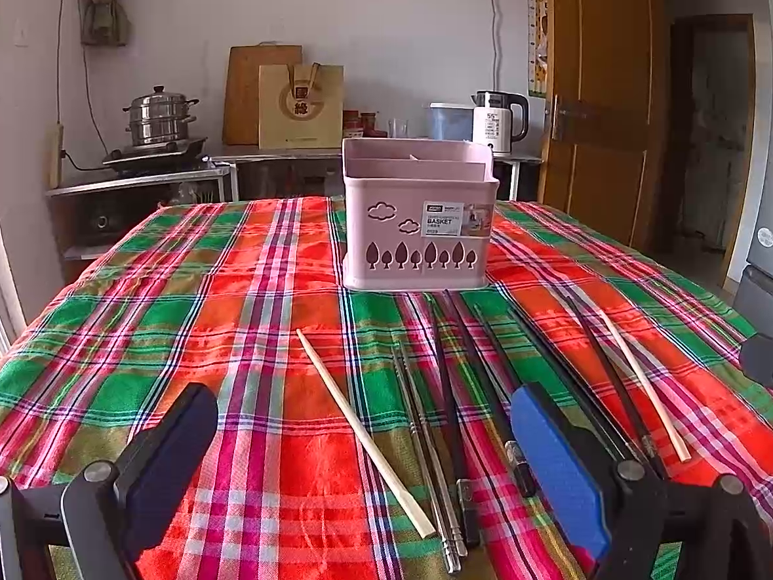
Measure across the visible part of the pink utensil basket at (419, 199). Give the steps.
True span ≈ 14.0 cm
Opposite edges: (346, 215), (492, 215)
Apparent span = 492 - 346 = 146 px
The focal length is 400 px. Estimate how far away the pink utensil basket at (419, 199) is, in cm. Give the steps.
Depth = focal length × true span / apparent span = 400 × 14.0 / 146 = 38.4 cm
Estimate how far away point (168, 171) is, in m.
1.209
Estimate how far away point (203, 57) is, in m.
1.468
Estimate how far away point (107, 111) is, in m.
1.447
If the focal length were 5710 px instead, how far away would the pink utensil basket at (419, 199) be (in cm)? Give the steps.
Depth = focal length × true span / apparent span = 5710 × 14.0 / 146 = 547.5 cm
